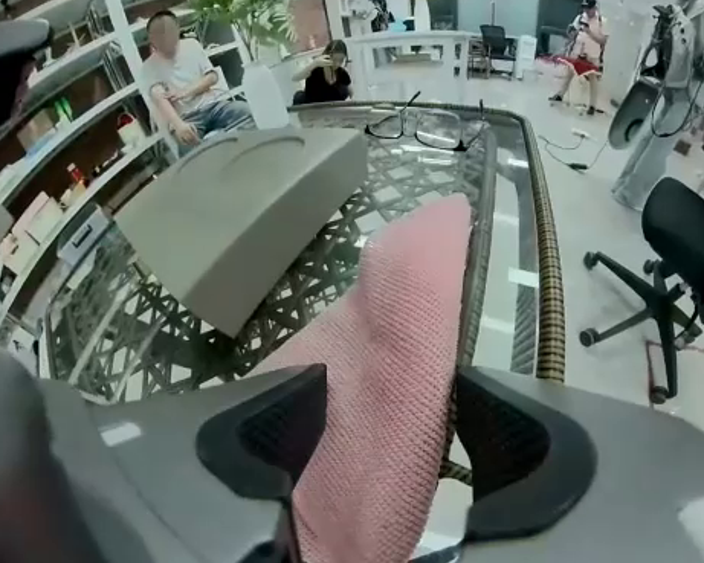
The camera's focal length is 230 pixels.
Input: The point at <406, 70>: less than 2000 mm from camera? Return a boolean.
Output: true
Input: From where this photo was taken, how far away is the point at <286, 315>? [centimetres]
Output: 16.7
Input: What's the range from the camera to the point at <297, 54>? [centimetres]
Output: 218.3
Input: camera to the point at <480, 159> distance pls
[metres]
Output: 0.215
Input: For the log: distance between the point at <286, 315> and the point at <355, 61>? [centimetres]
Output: 148.0
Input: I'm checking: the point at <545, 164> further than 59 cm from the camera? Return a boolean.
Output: true
